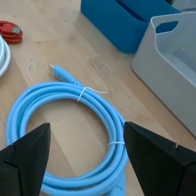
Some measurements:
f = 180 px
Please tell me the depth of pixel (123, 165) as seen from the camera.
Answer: 17.6 cm
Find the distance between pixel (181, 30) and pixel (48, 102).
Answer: 27.5 cm
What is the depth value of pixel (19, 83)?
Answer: 22.5 cm
